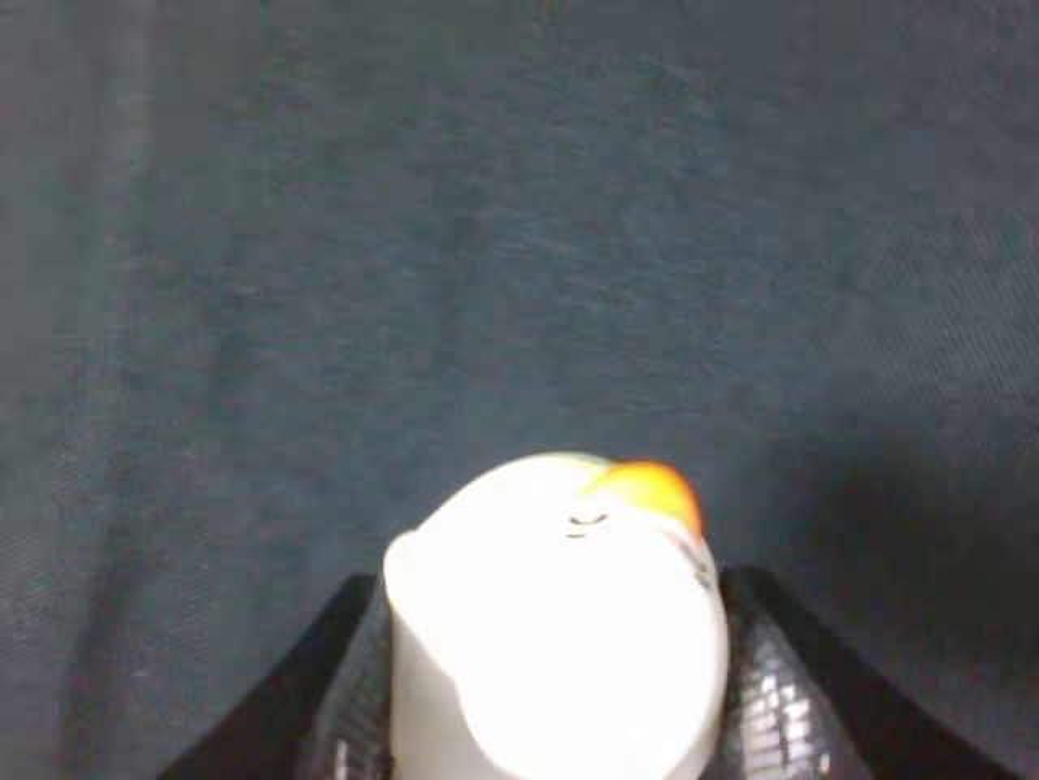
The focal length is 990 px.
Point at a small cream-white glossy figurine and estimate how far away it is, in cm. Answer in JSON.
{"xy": [560, 632], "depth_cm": 10.2}
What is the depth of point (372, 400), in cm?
28.2
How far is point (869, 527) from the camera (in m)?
0.28
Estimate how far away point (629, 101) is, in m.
0.25
